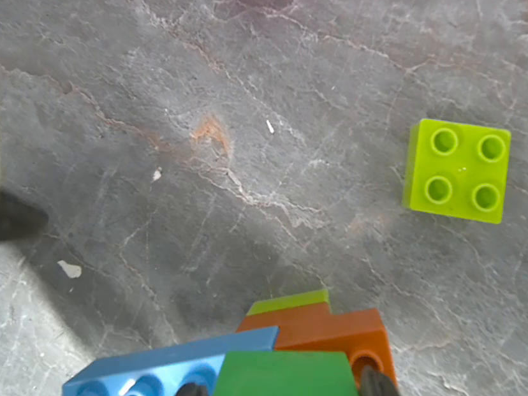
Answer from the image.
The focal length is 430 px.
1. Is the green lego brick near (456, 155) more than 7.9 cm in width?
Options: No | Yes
No
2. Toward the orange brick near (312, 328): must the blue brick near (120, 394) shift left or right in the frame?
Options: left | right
right
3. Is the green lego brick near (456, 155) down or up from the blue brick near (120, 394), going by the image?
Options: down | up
up
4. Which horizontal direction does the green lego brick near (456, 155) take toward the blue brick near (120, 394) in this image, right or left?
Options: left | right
left
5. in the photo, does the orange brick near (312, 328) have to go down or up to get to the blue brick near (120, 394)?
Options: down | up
down
